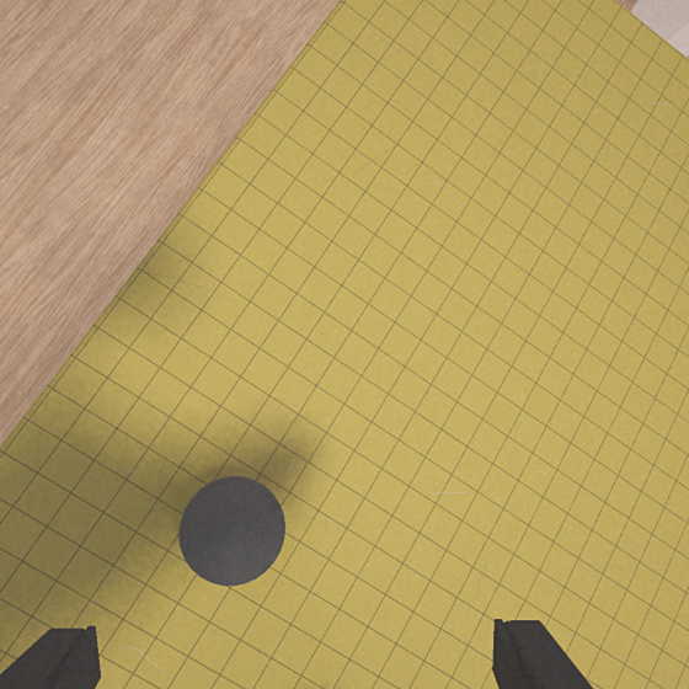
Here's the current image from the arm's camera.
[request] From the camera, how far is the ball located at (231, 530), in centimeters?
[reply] Maybe 21.5 centimeters.
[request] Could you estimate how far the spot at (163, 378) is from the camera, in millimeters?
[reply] Looks like 257 millimeters.
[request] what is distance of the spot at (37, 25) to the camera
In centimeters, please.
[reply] About 106.7 centimeters from the camera.
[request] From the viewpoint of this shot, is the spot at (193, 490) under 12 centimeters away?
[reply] No
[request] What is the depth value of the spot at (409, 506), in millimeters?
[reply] Estimated at 275 millimeters.
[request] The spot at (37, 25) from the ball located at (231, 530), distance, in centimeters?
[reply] My estimate is 120.1 centimeters.
